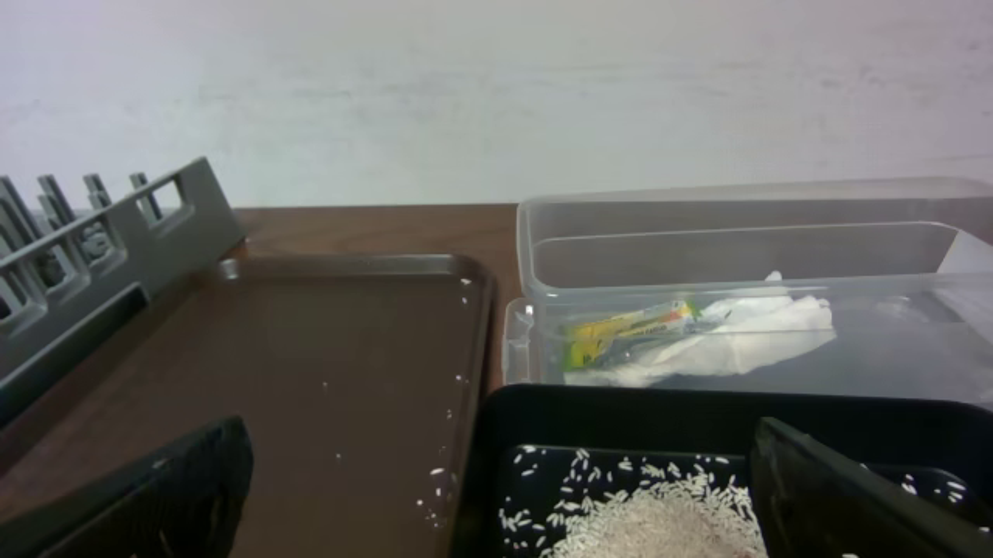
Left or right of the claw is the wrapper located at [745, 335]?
right
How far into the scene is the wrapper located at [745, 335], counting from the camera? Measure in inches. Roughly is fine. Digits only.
13
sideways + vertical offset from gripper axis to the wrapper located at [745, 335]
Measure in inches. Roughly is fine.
right: 6; down: 4
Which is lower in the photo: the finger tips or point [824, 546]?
point [824, 546]
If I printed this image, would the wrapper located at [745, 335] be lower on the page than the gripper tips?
no
